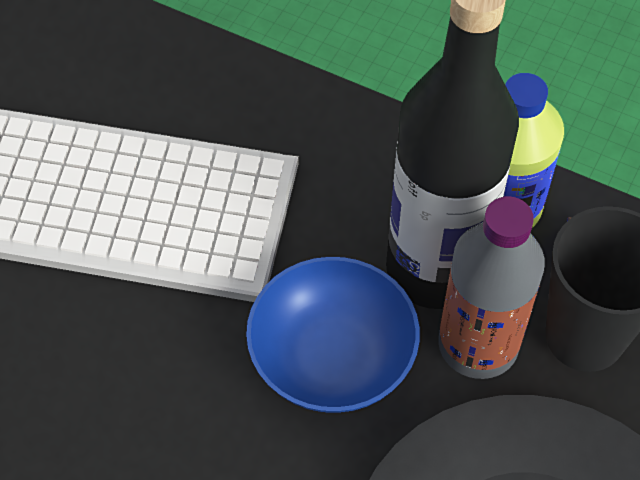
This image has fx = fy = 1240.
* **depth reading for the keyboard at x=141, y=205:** 95.7 cm.
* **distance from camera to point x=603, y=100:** 190.5 cm.
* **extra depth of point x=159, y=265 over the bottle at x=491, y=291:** 13.5 cm.
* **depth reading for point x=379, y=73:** 193.2 cm.
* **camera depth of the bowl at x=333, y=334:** 91.3 cm.
